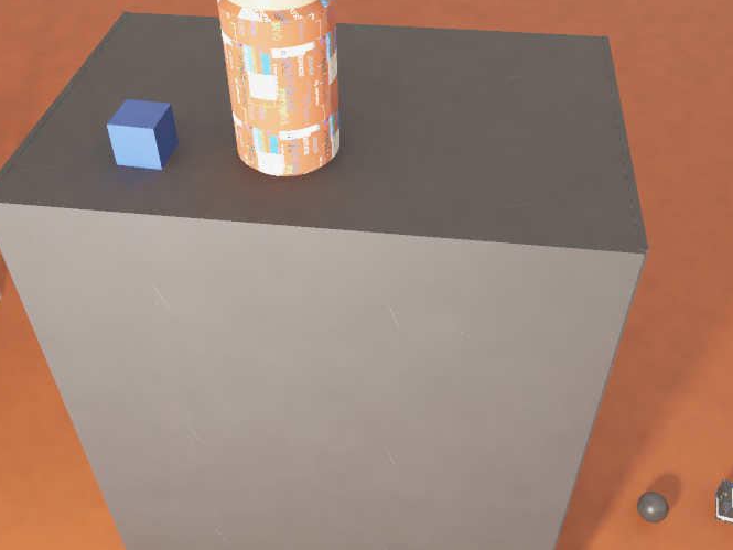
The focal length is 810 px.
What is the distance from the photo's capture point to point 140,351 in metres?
0.696

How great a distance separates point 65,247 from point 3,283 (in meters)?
0.999

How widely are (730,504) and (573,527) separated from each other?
0.708 ft

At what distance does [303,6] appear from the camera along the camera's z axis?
20.97 inches

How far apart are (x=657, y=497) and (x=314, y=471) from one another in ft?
1.907

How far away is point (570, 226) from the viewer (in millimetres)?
574

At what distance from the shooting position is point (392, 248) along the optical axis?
0.578 m

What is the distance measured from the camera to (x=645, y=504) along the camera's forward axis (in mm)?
1129

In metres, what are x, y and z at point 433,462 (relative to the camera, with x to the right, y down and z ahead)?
(0.062, 0.174, 0.752)

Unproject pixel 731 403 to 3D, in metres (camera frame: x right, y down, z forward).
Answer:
(0.584, 0.207, 1.301)

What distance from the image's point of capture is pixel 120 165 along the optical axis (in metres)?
0.631

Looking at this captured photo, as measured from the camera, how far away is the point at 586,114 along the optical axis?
0.682m

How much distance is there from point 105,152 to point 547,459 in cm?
46.3

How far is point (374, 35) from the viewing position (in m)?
0.788

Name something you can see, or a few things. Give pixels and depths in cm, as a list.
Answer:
- cube [143, 133]: 60.6 cm
- ball [653, 507]: 112.3 cm
